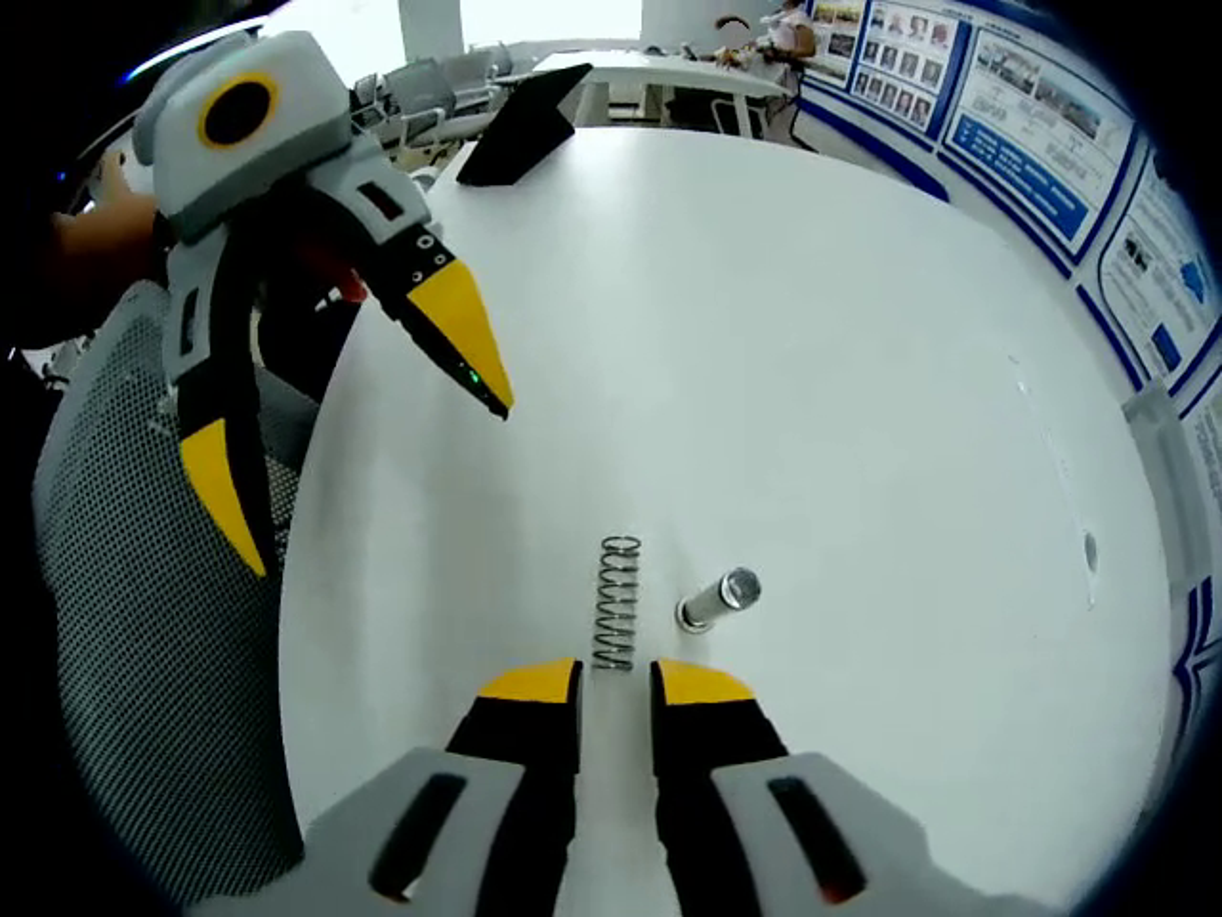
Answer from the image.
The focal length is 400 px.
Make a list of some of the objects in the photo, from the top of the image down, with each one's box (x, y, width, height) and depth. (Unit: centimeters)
1. white table: [281, 128, 889, 789], 18.2 cm
2. metal spring: [592, 535, 50, 136], 15.5 cm
3. silver metal cylinder: [676, 567, 86, 67], 9.8 cm

